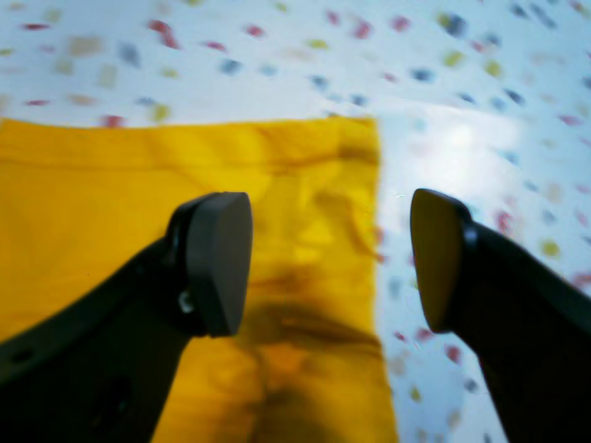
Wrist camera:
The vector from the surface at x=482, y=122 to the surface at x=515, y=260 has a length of 14 centimeters.
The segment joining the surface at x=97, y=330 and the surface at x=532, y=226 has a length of 20 centimeters.
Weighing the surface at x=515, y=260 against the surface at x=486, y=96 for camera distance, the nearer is the surface at x=515, y=260.
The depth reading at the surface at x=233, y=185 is 18 centimeters.
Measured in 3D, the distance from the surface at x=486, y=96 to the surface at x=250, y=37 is 14 centimeters.
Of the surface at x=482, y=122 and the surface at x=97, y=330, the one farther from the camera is the surface at x=482, y=122.
